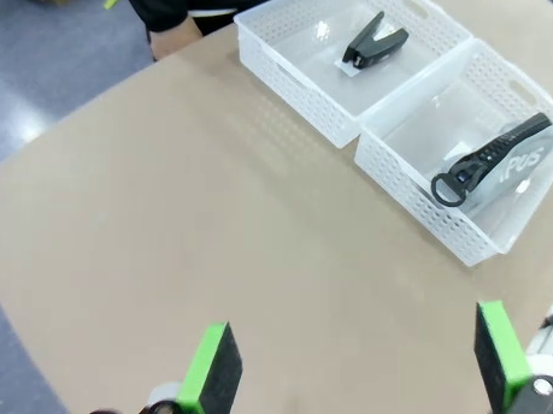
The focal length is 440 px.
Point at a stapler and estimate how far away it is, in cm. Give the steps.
Location: (366, 51)
Edges: (359, 32), (386, 57)
Apparent size = √((386 - 359)² + (57 - 32)²) = 37 px
True size ≈ 5.4 cm
Distance from the camera = focal length × true size / apparent size = 440 × 5.4 / 37 = 64.2 cm
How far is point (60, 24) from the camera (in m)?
1.76
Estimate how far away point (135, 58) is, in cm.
173.4
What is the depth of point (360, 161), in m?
0.53
